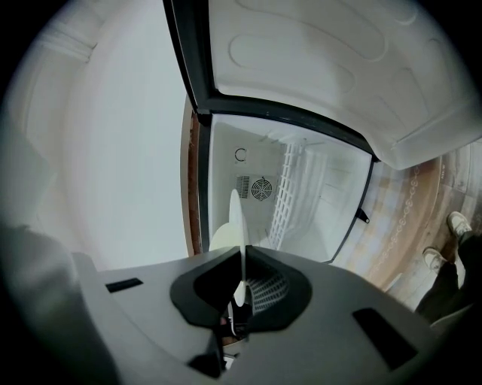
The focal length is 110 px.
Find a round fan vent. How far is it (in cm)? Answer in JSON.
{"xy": [261, 189], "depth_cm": 43.6}
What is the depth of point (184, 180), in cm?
54.6
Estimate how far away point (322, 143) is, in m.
0.222
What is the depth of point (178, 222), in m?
0.566
